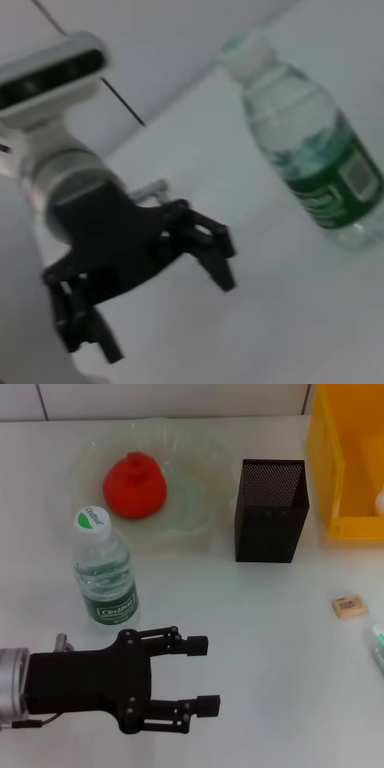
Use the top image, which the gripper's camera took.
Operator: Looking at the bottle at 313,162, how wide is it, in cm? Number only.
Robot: 6.0
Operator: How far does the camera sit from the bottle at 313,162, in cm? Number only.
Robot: 43.4
